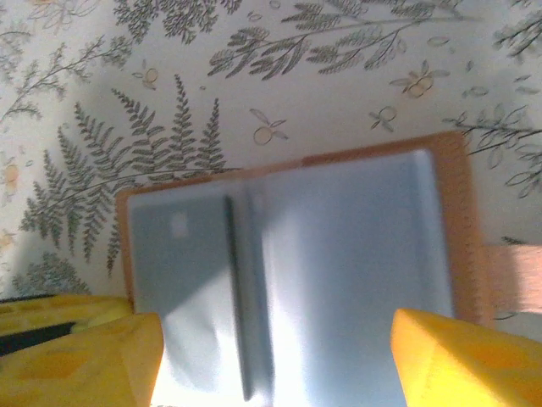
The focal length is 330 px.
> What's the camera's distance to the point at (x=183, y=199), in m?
Maybe 0.146 m.
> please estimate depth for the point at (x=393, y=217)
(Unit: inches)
About 4.6 in.
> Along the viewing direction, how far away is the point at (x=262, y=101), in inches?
5.7 in, roughly.
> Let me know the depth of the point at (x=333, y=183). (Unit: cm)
Roughly 12.6 cm.
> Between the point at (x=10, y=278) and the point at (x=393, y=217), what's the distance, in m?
Close to 0.238 m.
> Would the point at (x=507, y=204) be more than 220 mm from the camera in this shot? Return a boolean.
False
